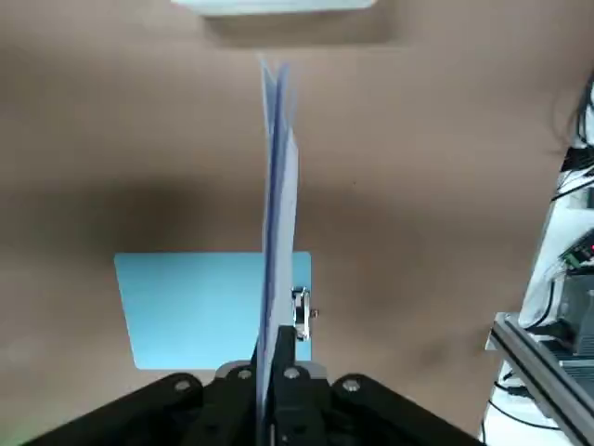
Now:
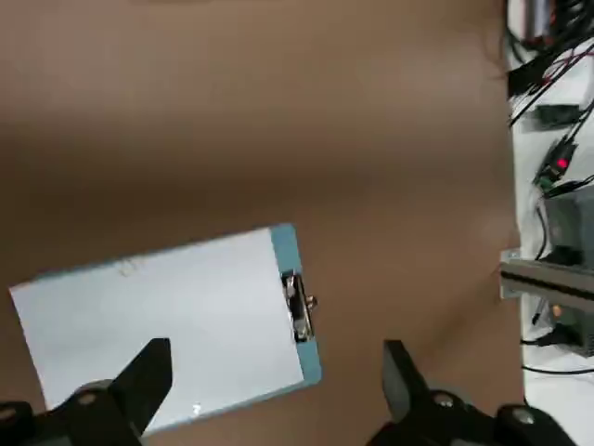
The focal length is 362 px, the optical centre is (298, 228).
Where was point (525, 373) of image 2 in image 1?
[490, 407]
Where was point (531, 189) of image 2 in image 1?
[555, 261]
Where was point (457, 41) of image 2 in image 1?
[520, 109]
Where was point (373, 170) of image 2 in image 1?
[394, 221]
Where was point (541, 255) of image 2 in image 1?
[540, 323]
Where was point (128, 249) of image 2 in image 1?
[179, 246]
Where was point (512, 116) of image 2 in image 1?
[560, 190]
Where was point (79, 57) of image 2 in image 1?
[157, 90]
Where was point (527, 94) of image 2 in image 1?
[584, 174]
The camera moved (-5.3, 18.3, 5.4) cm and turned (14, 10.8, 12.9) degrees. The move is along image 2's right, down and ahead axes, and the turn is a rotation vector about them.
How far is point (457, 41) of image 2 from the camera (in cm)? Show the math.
Same point in image 1: (520, 109)
Lens distortion: small
Without the rotation = (520, 109) rotated by (-14, -10.8, -12.9) degrees = (408, 174)
Shift in y = 174 - 41 = 133 px
Pixels from centre = 174 - 228 = -54 px
Depth = (focal length * move down - pixels from centre * move ahead) / shift = (362 * 18.3 - (-54) * 5.4) / 133 = (6624.6 - (-291.6)) / 133 = 6916.2 / 133 = 52.0 cm
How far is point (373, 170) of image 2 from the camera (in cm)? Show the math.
Same point in image 1: (394, 221)
Lens distortion: small
Without the rotation = (394, 221) rotated by (-14, -10.8, -12.9) degrees = (331, 295)
Shift in y = 295 - 170 = 125 px
Pixels from centre = 295 - 228 = 67 px
Depth = (focal length * move down - pixels from centre * move ahead) / shift = (362 * 18.3 - 67 * 5.4) / 125 = (6624.6 - 361.8) / 125 = 6262.8 / 125 = 50.1 cm
